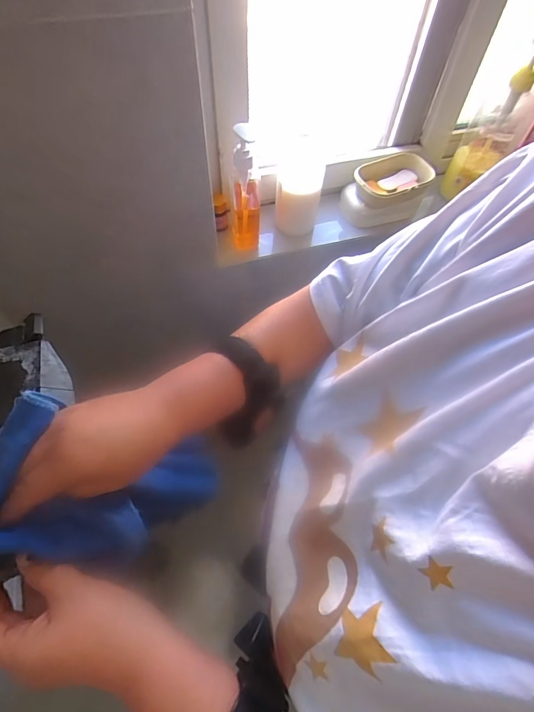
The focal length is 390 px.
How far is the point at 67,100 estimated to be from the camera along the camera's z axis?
39.6 cm

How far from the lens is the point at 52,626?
0.245 meters

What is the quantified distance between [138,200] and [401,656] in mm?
532

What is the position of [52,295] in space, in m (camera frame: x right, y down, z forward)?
(-0.310, -0.087, 0.556)

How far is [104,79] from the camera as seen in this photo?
392 millimetres

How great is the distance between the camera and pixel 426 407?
21.6 cm

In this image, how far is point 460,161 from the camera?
2.295 feet

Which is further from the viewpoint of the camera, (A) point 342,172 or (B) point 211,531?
(B) point 211,531

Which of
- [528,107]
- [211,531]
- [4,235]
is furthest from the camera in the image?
[211,531]

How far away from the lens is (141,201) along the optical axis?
514 millimetres

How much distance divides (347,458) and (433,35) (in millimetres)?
673

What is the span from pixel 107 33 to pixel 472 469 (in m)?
0.461

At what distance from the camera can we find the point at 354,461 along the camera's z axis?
0.251 m

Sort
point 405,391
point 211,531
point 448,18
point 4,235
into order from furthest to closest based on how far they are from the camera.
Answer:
point 211,531
point 448,18
point 4,235
point 405,391

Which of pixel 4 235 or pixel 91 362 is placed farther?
pixel 91 362

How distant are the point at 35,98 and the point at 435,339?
0.442 meters

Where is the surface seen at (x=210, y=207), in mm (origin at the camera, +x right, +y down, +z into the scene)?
(-83, -218, 567)

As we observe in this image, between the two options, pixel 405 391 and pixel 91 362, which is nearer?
pixel 405 391

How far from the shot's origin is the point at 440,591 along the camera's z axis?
0.169 m

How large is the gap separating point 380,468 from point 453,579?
6.2cm

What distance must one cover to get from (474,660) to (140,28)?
0.519 meters

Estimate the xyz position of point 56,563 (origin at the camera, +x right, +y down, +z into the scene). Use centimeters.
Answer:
(-14.9, 14.7, 27.3)

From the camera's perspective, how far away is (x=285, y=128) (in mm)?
724
